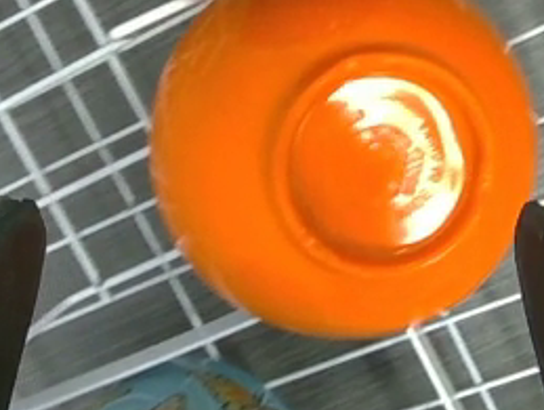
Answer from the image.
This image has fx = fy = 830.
the surface at column 335, row 194 camera range ... 20.1 cm
the orange mug at column 347, row 141 camera range ... 19.8 cm
the surface at column 435, row 333 camera range ... 33.3 cm
